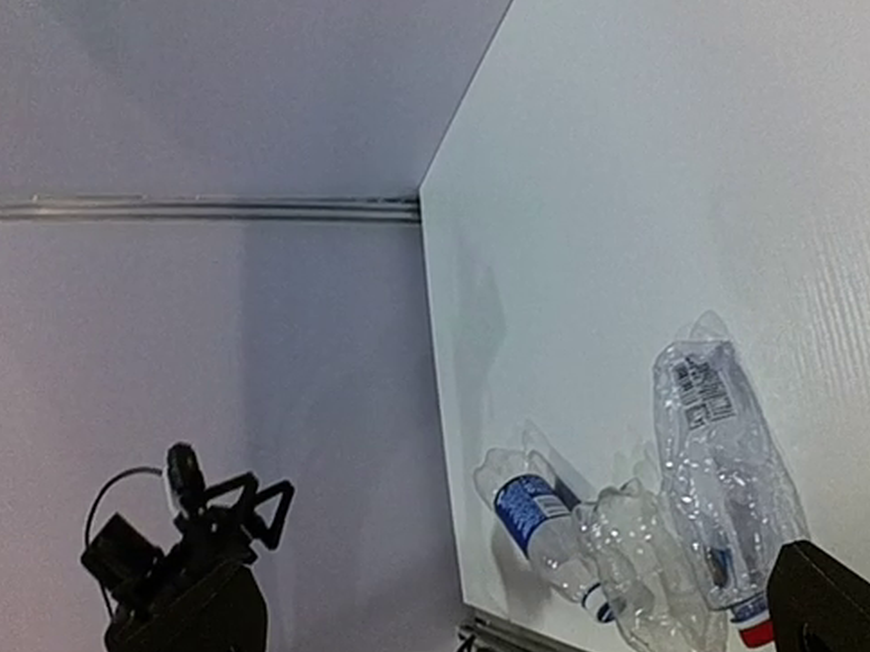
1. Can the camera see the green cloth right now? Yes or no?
No.
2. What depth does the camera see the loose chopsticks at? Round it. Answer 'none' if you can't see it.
none
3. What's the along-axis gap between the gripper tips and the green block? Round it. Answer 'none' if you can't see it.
none
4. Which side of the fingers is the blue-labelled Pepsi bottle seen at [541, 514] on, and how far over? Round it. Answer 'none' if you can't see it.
4 centimetres right.
